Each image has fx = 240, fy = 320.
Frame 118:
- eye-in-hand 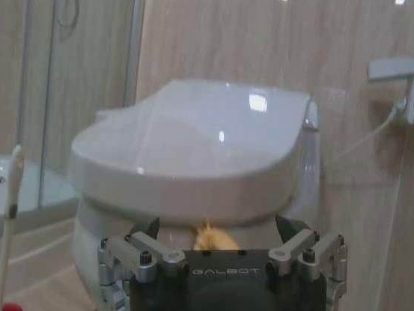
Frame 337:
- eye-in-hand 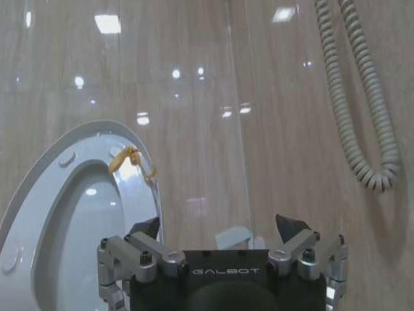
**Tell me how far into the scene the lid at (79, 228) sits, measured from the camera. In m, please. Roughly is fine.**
0.62 metres.

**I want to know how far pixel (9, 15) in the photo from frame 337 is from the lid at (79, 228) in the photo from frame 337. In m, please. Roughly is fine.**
0.87 metres.

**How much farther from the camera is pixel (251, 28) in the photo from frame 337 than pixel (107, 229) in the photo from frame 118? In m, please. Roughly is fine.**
0.50 metres.

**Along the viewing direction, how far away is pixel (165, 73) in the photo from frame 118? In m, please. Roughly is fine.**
1.00 metres.

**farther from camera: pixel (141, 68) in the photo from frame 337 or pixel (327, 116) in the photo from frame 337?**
Pixel (141, 68) in the photo from frame 337.

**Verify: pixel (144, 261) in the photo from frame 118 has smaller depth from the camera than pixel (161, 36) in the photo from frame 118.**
Yes.

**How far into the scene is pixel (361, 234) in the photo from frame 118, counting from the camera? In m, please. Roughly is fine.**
0.72 metres.

